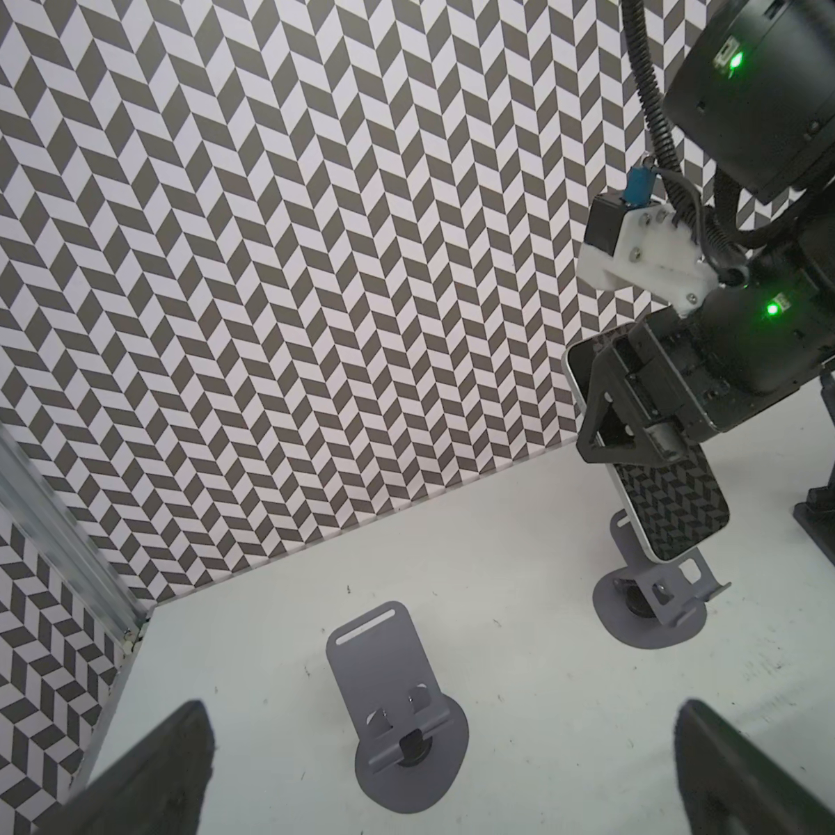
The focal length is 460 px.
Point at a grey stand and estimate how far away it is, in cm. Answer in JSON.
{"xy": [412, 728], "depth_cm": 30.9}
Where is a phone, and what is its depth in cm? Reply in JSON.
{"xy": [672, 497], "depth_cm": 30.4}
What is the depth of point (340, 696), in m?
0.390
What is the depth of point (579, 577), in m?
0.422
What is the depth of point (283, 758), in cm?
35.9
